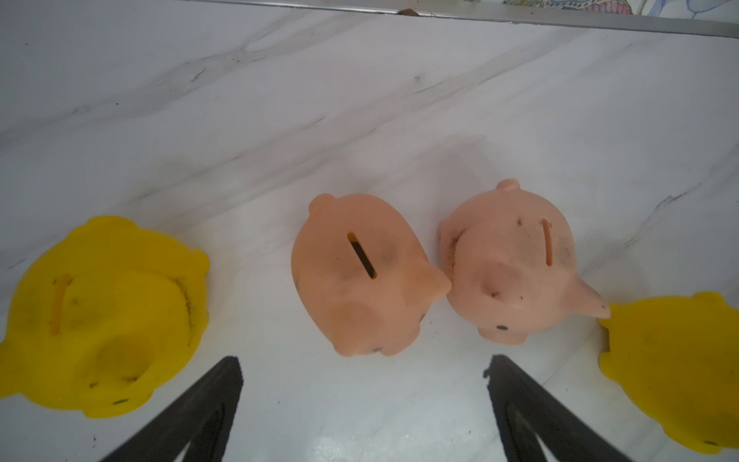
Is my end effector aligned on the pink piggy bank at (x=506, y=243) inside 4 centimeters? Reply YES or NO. NO
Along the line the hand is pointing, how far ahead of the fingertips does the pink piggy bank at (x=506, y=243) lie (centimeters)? about 9.3 centimeters
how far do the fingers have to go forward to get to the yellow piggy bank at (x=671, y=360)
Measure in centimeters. about 8.0 centimeters
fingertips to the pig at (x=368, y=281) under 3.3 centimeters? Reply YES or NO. NO
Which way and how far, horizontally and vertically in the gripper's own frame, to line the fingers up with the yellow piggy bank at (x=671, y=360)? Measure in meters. right: 0.250 meters, then down: 0.100 meters
